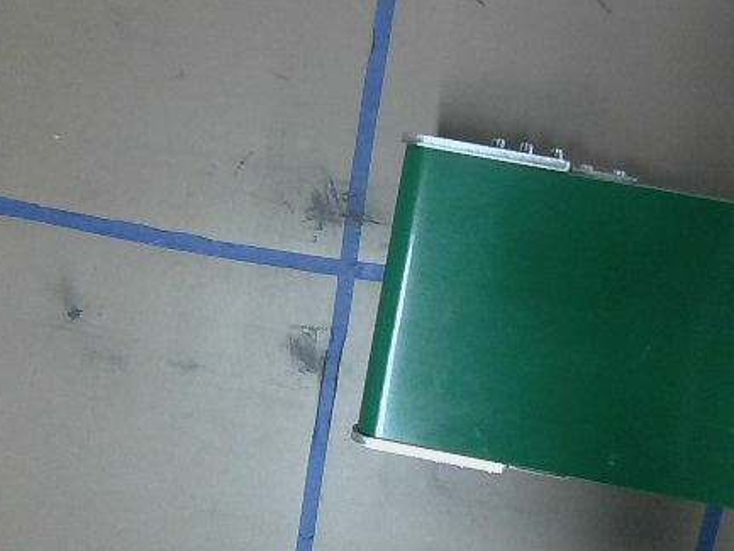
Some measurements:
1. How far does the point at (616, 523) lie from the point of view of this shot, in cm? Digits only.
46.2
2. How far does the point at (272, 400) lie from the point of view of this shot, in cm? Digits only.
48.5
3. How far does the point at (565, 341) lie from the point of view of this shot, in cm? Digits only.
38.4
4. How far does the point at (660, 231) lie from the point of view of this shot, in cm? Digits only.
37.3
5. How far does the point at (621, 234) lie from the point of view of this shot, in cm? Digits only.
37.5
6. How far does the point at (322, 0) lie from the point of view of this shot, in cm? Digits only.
45.4
